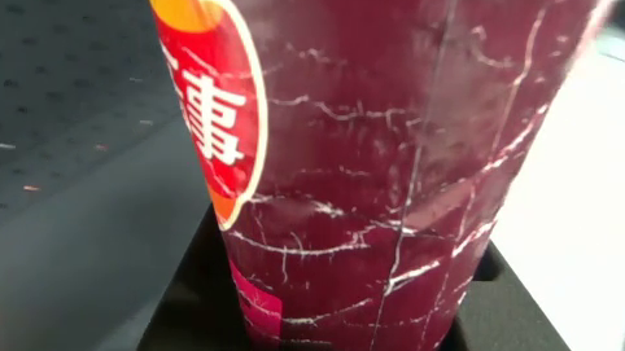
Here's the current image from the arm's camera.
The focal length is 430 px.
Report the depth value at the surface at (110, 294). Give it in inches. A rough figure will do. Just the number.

12

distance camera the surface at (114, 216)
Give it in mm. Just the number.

355

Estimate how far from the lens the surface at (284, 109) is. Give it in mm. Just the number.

42

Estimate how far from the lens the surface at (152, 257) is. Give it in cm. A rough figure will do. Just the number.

34

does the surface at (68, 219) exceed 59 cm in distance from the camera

no

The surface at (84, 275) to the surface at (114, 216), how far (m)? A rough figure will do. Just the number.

0.06

